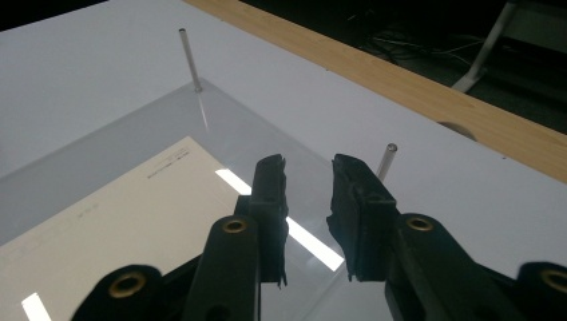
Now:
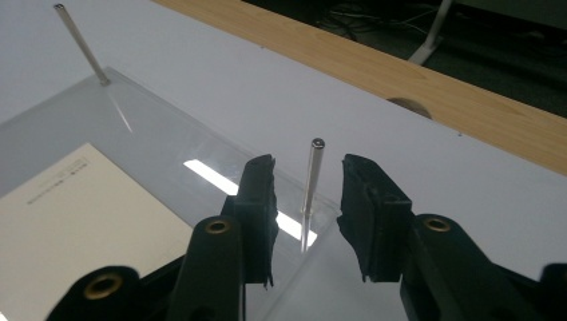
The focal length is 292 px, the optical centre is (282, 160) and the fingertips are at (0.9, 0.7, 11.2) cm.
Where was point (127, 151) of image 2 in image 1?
[219, 146]
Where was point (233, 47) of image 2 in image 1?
[302, 68]
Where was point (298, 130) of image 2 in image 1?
[357, 141]
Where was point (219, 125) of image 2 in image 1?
[293, 131]
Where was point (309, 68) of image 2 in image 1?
[368, 90]
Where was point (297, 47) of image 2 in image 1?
[355, 71]
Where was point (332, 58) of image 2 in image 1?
[386, 83]
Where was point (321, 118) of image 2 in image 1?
[377, 134]
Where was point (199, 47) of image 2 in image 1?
[274, 66]
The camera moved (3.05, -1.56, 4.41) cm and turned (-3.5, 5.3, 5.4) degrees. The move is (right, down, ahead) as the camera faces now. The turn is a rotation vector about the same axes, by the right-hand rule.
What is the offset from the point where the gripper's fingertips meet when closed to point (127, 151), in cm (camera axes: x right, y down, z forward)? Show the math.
Match in image 1: (219, 146)
Lens distortion: small
With the camera's turn undone = (219, 146) rotated by (3.5, -5.3, -5.4) degrees = (188, 135)
Shift in x = 188 − 127 = 61 px
Pixels from centre = 188 − 282 = -94 px
Depth = (focal length × move right − pixels from centre × move ahead) / shift = (292 × 3.05 − (-94) × 4.41) / 61 = (890.6 − (-414.54)) / 61 = 1305.14 / 61 = 21.4 cm
Right of the camera = (x − centre x) × depth / focal length = (127 − 282) × 21.4 / 292 = -11.4 cm
Down from the camera = (y − centre y) × depth / focal length = (151 − 160) × 21.4 / 292 = -0.7 cm
From the fingertips = (right, down, depth) − fingertips = (-11.4, -0.7, 21.4) − (0.9, 0.7, 11.2) = (-12.3, -1.4, 10.2) cm
Is that point where the fingertips would close? no
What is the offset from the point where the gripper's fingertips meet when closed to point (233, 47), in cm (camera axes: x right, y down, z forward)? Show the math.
Match in image 1: (302, 68)
Lens distortion: small
With the camera's turn undone = (302, 68) rotated by (3.5, -5.3, -5.4) degrees = (265, 48)
Shift in x = 265 − 233 = 32 px
Pixels from centre = 265 − 282 = -17 px
Depth = (focal length × move right − pixels from centre × move ahead) / shift = (292 × 3.05 − (-17) × 4.41) / 32 = (890.6 − (-74.97)) / 32 = 965.57 / 32 = 30.2 cm
Right of the camera = (x − centre x) × depth / focal length = (233 − 282) × 30.2 / 292 = -5.1 cm
Down from the camera = (y − centre y) × depth / focal length = (47 − 160) × 30.2 / 292 = -11.7 cm
From the fingertips = (right, down, depth) − fingertips = (-5.1, -11.7, 30.2) − (0.9, 0.7, 11.2) = (-6.0, -12.4, 19.0) cm
Is that point where the fingertips would close? no
